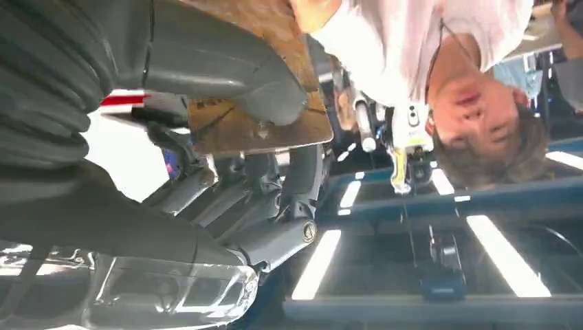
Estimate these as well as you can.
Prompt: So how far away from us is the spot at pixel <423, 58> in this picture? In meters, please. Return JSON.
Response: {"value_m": 0.723}

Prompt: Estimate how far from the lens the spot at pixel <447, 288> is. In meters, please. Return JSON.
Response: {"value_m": 2.111}

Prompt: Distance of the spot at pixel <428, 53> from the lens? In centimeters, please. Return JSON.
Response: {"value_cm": 72.0}

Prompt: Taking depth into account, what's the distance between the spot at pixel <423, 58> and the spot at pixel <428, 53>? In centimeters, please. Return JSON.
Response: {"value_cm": 1.5}

